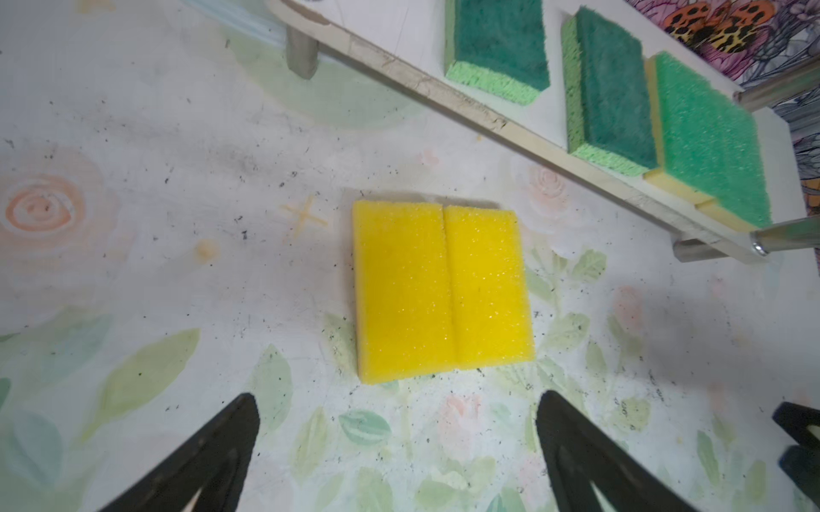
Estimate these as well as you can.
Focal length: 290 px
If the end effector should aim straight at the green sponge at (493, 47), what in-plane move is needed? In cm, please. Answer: 6.1 centimetres right, then 11.1 centimetres up
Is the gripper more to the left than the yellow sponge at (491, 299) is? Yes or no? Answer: yes
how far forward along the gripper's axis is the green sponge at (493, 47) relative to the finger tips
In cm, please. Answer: 15.0 centimetres
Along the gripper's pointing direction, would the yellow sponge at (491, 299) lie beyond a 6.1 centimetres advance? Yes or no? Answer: yes
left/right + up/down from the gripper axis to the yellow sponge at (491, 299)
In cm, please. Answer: 7.3 centimetres right, then 4.6 centimetres down
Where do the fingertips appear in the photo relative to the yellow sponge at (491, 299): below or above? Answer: below
